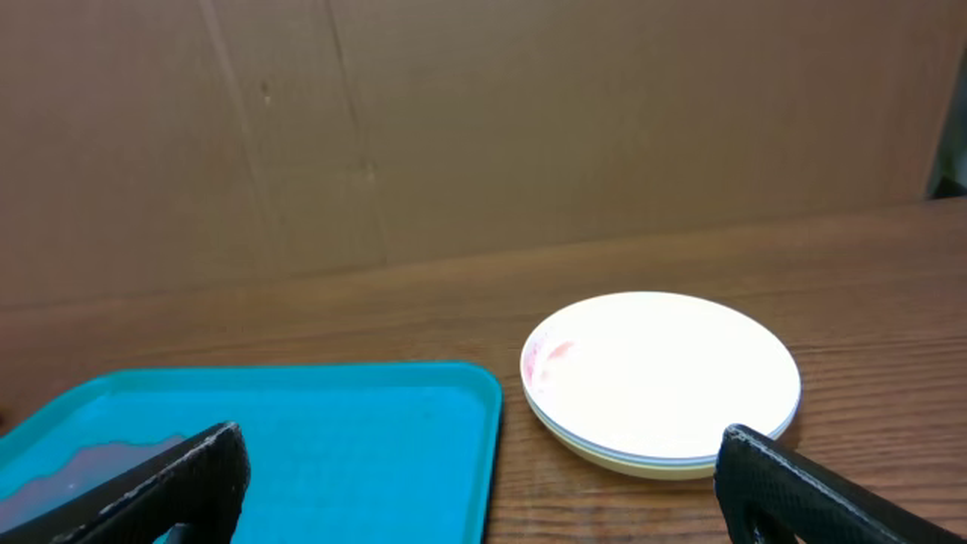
> Should the end effector go left or right so it's aligned with the tray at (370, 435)?
Left
> how much further does the gripper need to advance to be level with the tray
Use centimetres.
About 20.5 cm
> Q: how far are the fingertips from the white plate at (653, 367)? Use centimetres.
About 31.7 cm
